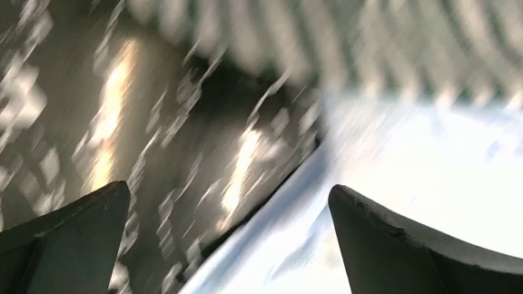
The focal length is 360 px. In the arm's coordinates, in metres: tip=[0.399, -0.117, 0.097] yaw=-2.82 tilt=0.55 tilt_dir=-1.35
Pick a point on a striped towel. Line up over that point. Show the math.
Striped towel: at (407, 12)
Spot straight below the gripper: (222, 136)
Gap right in the picture ≈ 0.110 m
Gap up in the picture ≈ 0.077 m
Picture right, in the arm's axes = (cos(yaw), sin(yaw)) = (cos(-2.82), sin(-2.82)) = (-0.949, -0.316)
Picture up, in the arm's axes = (-sin(yaw), cos(yaw)) = (0.316, -0.949)
Move = gap right * picture right + gap up * picture up = 0.110 * (-0.949, -0.316) + 0.077 * (0.316, -0.949) = (-0.080, -0.108) m
New position = tip + move = (0.399, -0.117) + (-0.080, -0.108) = (0.319, -0.225) m
Distance to move = sqrt((-0.080)^2 + (-0.108)^2) = 0.134 m
Lined up before the move (within 0.02 m)? 0.134 >= 0.02, so no
